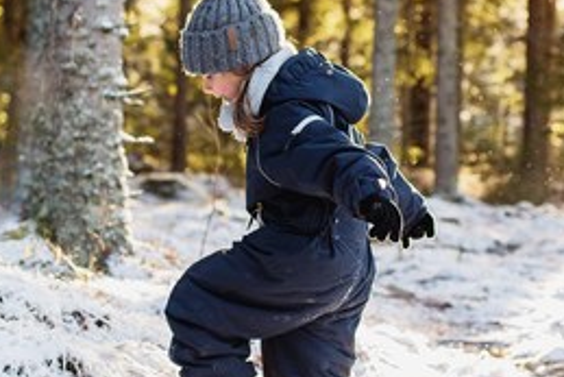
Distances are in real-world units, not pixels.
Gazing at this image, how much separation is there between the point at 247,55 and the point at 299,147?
486 millimetres

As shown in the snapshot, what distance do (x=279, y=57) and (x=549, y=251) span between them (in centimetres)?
953

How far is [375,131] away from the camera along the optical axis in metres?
14.9

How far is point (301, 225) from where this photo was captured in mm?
3760

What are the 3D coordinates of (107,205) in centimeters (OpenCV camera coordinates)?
(-112, 11, 720)

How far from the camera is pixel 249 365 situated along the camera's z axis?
3921 millimetres

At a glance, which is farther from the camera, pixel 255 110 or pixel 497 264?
pixel 497 264

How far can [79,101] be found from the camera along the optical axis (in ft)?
23.3

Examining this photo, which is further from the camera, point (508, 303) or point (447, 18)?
point (447, 18)

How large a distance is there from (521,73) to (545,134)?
112 cm

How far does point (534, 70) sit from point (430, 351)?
41.5 ft

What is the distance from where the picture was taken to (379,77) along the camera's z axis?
1495 cm

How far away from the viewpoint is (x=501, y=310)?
901cm

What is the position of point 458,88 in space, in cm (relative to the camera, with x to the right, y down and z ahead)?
(280, -159, 1767)

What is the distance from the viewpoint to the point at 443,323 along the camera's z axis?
8474 mm

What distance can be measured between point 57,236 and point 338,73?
366cm

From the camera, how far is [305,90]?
3724 millimetres

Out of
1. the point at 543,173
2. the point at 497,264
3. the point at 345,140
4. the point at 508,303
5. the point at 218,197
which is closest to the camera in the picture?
the point at 345,140

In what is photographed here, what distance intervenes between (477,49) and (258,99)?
17.9 m

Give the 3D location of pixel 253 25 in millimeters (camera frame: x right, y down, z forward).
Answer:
(-99, -573, 3880)

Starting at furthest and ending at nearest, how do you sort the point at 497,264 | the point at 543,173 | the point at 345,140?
1. the point at 543,173
2. the point at 497,264
3. the point at 345,140

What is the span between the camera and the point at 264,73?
3844 mm
